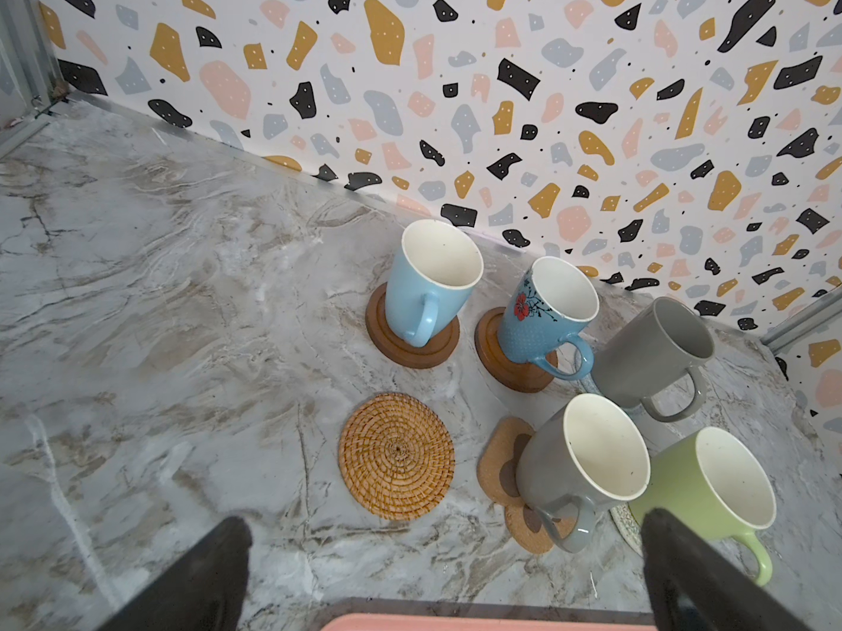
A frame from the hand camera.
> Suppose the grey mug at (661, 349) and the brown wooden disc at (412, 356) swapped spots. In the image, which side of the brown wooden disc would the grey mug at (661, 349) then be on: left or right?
Left.
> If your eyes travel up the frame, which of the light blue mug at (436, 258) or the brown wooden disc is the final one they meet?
The light blue mug.
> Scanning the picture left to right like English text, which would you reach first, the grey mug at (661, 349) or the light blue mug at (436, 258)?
The light blue mug.
